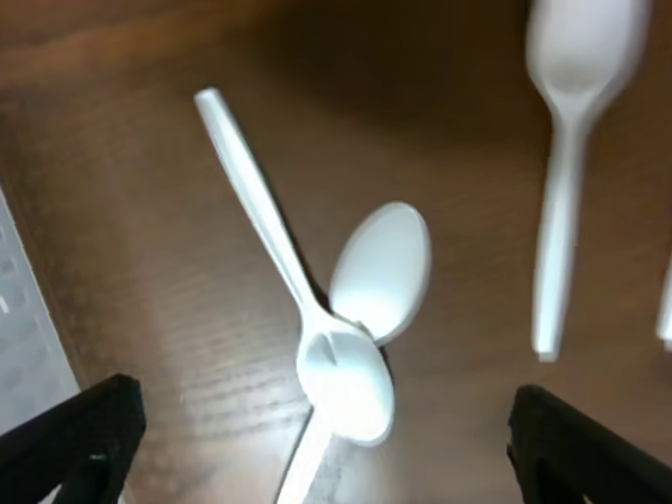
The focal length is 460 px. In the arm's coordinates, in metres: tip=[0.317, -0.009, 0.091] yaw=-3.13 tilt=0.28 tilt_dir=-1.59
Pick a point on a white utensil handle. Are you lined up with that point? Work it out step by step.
White utensil handle: pixel (235, 156)
Spot straight below the gripper: (322, 293)
Gap right in the image ≈ -0.036 m
Gap up in the image ≈ 0.058 m
Image right, in the arm's axes = (cos(yaw), sin(yaw)) = (cos(-3.13), sin(-3.13)) = (-1.000, -0.012)
Image up, in the arm's axes = (-sin(yaw), cos(yaw)) = (0.012, -1.000)
Move = gap right × image right + gap up × image up = -0.036 × (-1.000, -0.012) + 0.058 × (0.012, -1.000) = (0.037, -0.058) m
New position = tip + move = (0.317, -0.009) + (0.037, -0.058) = (0.354, -0.067) m
Distance to move = √(0.037² + (-0.058)²) = 0.069 m
Lined up (within 0.02 m)? 0.069 ≥ 0.02, so no
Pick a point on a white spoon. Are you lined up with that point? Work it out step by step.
White spoon: pixel (587, 32)
Spot straight below the gripper: (322, 293)
Gap right in the image ≈ 0.099 m
Gap up in the image ≈ 0.105 m
Image right, in the arm's axes = (cos(yaw), sin(yaw)) = (cos(-3.13), sin(-3.13)) = (-1.000, -0.012)
Image up, in the arm's axes = (-sin(yaw), cos(yaw)) = (0.012, -1.000)
Move = gap right × image right + gap up × image up = 0.099 × (-1.000, -0.012) + 0.105 × (0.012, -1.000) = (-0.098, -0.106) m
New position = tip + move = (0.317, -0.009) + (-0.098, -0.106) = (0.219, -0.115) m
Distance to move = √((-0.098)² + (-0.106)²) = 0.144 m
Lined up (within 0.02 m)? 0.144 ≥ 0.02, so no
